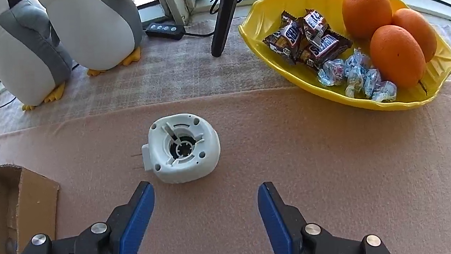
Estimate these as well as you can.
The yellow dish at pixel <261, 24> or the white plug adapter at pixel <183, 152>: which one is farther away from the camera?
yellow dish

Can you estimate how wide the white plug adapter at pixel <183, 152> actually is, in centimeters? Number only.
7.4

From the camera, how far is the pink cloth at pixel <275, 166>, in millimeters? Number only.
191

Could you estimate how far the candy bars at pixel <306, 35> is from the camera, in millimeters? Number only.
202

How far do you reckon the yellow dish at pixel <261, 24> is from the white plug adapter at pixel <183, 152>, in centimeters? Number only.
16.9

